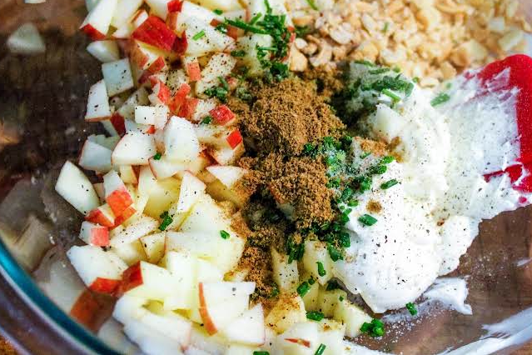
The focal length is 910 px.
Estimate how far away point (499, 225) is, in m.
0.28
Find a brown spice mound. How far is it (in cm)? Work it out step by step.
Position in the image: (289, 118)
Edges: (245, 130), (330, 107)
Size in the image = √((330 − 245)² + (130 − 107)²) = 88 px
True size ≈ 2.4 cm
Distance = focal length × true size / size in the image = 910 × 2.4 / 88 = 24.8 cm
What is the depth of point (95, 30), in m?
0.26
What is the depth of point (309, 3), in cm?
29.2
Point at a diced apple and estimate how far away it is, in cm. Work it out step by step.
Position in the image: (97, 267)
Edges: (70, 248), (119, 283)
Size in the image = √((119 − 70)² + (283 − 248)²) = 60 px
True size ≈ 1.6 cm
Distance = focal length × true size / size in the image = 910 × 1.6 / 60 = 24.3 cm
